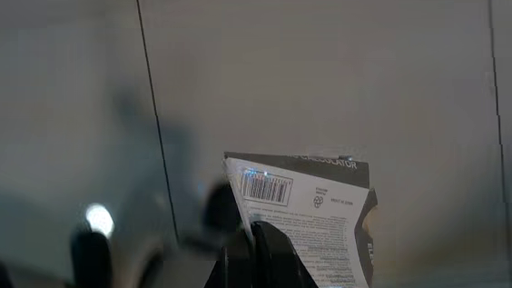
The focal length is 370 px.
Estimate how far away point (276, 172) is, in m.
0.139
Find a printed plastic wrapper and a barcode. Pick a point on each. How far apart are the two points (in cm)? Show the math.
Printed plastic wrapper: at (319, 201), depth ≈ 14.5 cm
Barcode: at (264, 187), depth ≈ 13.4 cm
Difference in the image plane ≈ 2.3 cm
Depth difference = 14.5 - 13.4 = 1.1 cm
Distance = √(difference in the image plane² + depth difference²) = √(2.3² + 1.1²) = 2.5 cm
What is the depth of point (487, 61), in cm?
67.8
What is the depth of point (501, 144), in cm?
69.6
